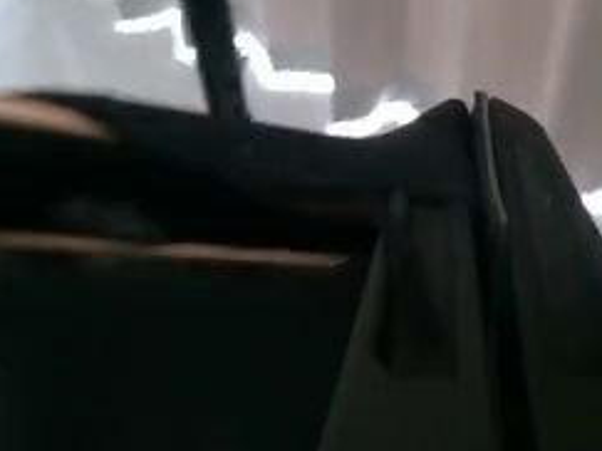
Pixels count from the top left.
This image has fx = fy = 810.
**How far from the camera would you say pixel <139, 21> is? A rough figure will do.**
172 cm

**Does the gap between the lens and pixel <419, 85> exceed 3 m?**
no

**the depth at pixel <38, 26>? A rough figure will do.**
174 cm

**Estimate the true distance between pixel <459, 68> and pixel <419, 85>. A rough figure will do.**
12 cm

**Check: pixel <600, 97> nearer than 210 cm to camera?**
yes

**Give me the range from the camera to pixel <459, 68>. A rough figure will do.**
137 cm

